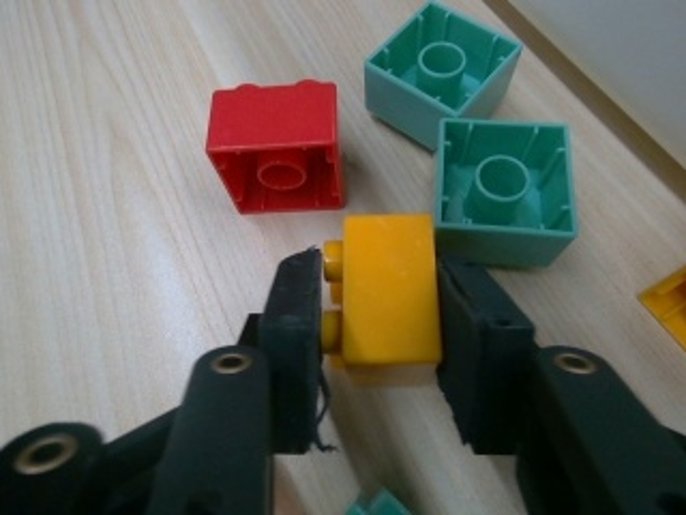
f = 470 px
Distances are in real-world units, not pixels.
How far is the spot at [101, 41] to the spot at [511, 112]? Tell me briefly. I'd say 14.9 cm.
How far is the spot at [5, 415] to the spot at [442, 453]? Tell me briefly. I'd say 11.2 cm.
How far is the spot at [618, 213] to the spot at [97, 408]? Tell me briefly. I'd say 15.0 cm.
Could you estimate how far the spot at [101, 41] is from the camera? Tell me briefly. Depth: 17.1 cm.
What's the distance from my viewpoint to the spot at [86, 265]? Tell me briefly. About 13.5 cm.
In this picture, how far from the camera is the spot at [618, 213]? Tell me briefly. It's 13.0 cm away.
